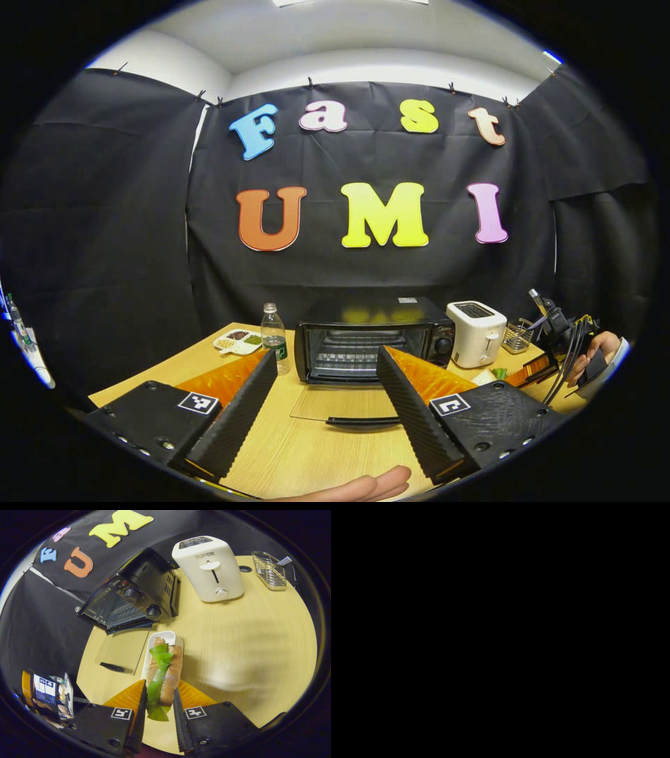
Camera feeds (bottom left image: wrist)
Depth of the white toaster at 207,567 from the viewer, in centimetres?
~16.3 centimetres

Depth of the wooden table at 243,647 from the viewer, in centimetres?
~17.9 centimetres

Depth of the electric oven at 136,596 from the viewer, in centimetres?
~20.0 centimetres

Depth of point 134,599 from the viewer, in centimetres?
~20.3 centimetres

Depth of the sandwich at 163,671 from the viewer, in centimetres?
~11.6 centimetres

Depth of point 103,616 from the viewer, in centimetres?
~42.7 centimetres

